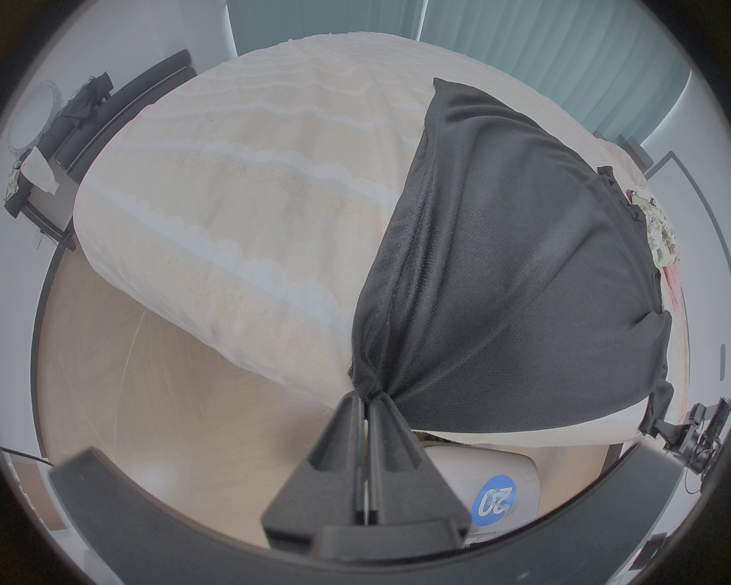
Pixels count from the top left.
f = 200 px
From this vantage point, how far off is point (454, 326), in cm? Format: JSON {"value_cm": 9.9}
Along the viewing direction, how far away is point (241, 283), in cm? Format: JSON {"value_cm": 9.4}
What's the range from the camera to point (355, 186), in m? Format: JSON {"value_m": 0.115}
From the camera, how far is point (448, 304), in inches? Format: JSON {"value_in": 4.0}
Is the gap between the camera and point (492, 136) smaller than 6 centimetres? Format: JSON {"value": false}
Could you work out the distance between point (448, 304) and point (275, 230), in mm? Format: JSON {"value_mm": 102}
